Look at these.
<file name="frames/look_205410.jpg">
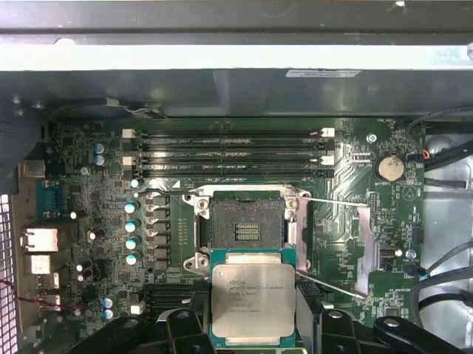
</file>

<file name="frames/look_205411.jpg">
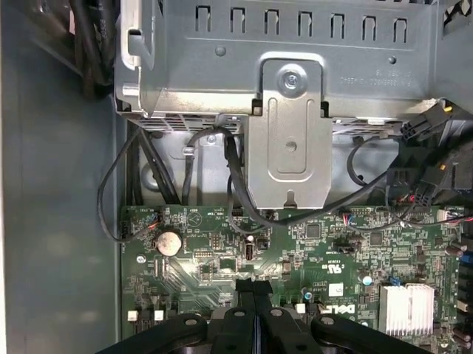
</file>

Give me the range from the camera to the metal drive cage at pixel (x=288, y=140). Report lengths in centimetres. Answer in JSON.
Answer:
{"answer_cm": 16.7}
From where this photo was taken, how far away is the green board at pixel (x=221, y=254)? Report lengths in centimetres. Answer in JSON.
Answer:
{"answer_cm": 25.1}
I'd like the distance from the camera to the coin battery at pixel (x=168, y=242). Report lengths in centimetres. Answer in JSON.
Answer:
{"answer_cm": 24.1}
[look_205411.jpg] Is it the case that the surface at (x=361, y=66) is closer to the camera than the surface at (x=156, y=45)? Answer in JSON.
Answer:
{"answer": false}
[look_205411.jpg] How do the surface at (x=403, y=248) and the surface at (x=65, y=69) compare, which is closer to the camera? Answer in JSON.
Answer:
{"answer": "surface at (x=65, y=69)"}
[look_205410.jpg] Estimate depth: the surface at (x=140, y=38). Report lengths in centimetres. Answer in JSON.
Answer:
{"answer_cm": 8.3}
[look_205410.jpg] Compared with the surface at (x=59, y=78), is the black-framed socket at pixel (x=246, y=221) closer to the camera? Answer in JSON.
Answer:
{"answer": false}
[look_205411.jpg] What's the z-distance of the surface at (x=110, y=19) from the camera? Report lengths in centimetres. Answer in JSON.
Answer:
{"answer_cm": 13.1}
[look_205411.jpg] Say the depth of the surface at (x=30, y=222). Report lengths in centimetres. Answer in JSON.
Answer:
{"answer_cm": 12.2}
